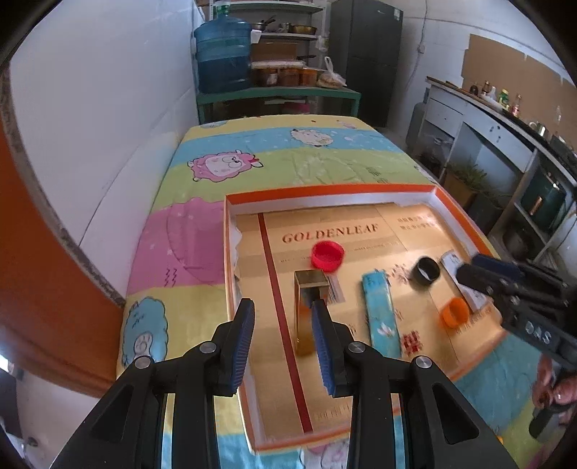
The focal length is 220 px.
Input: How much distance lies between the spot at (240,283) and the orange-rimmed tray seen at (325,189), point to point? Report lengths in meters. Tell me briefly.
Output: Looks like 0.140 m.
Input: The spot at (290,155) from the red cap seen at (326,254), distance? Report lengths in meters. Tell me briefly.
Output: About 0.230 m.
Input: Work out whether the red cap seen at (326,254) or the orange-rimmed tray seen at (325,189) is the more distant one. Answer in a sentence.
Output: It would be the orange-rimmed tray.
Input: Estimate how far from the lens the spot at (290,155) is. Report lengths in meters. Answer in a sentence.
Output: That's 0.364 m.
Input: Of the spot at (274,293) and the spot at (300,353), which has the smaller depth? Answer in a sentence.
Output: The spot at (300,353) is nearer the lens.
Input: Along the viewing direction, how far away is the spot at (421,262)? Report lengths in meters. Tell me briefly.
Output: Roughly 0.198 m.
